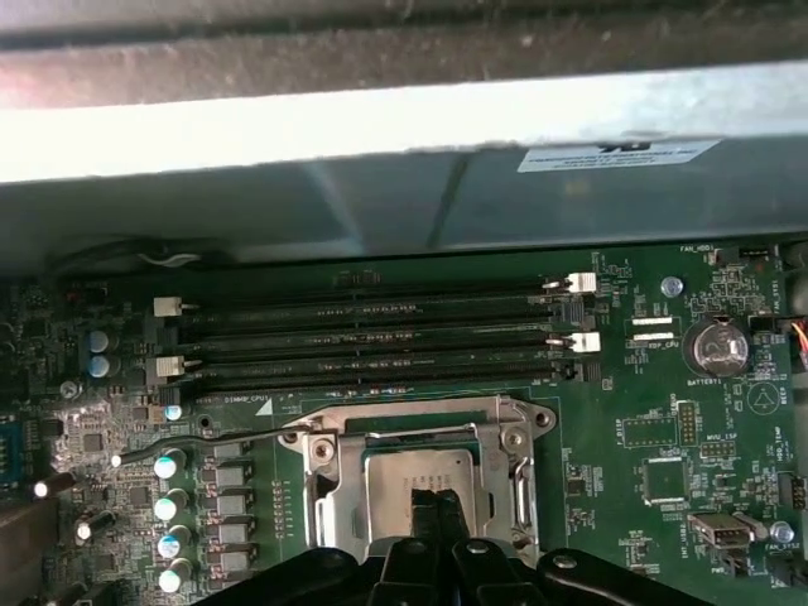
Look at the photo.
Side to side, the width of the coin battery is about 2.3 cm.
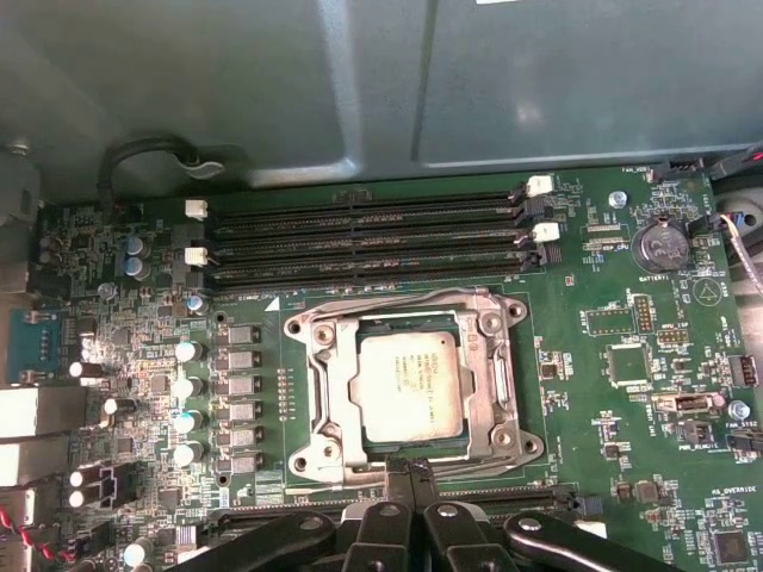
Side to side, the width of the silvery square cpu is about 4.1 cm.
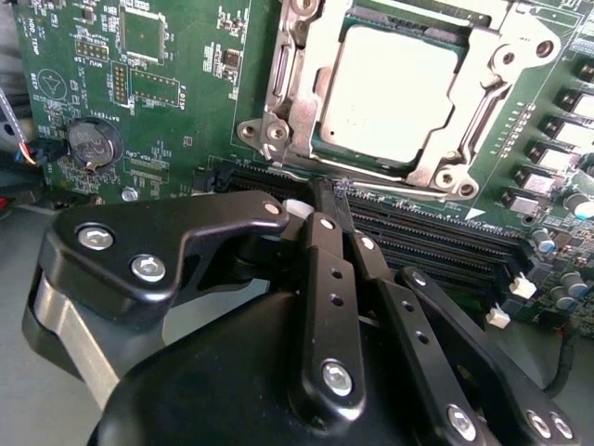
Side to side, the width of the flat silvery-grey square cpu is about 4.3 cm.
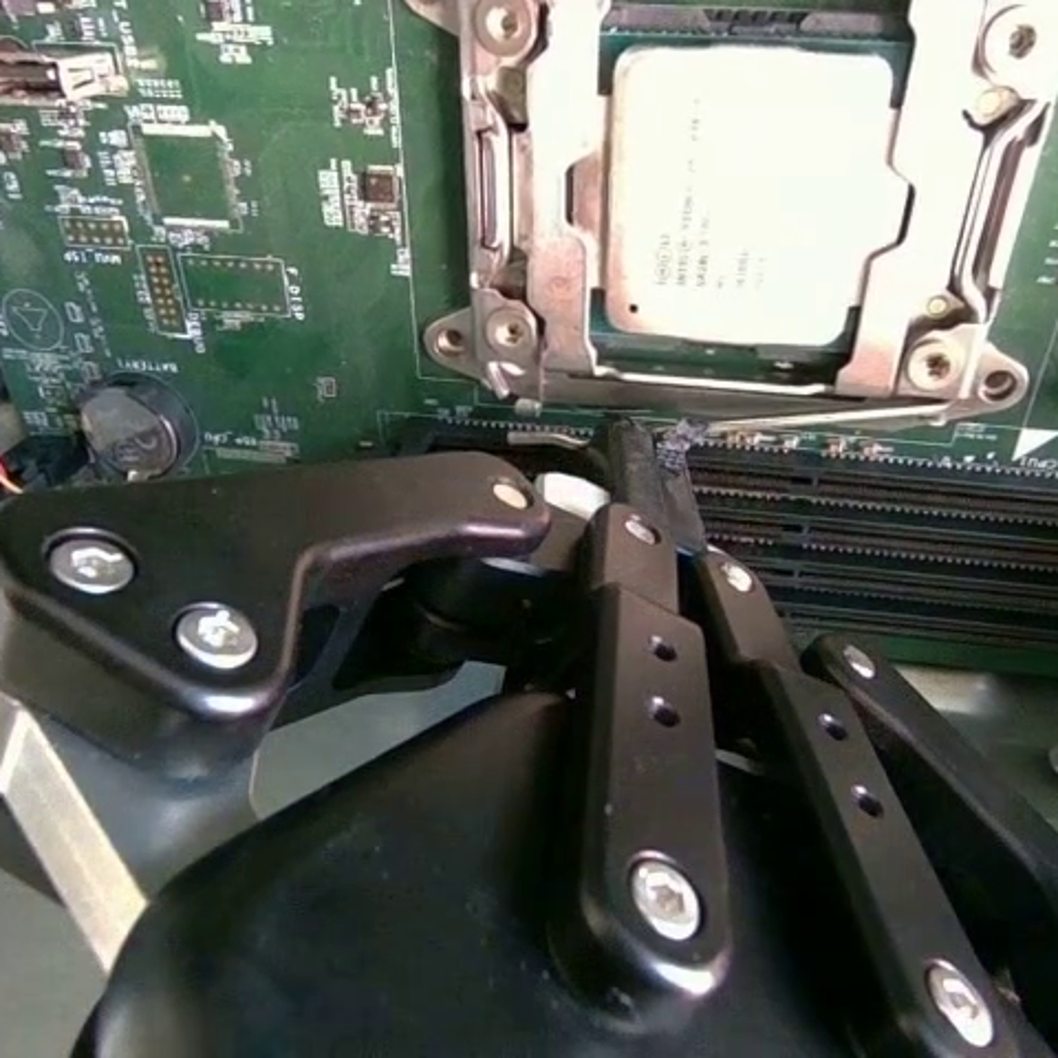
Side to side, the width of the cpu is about 4.4 cm.
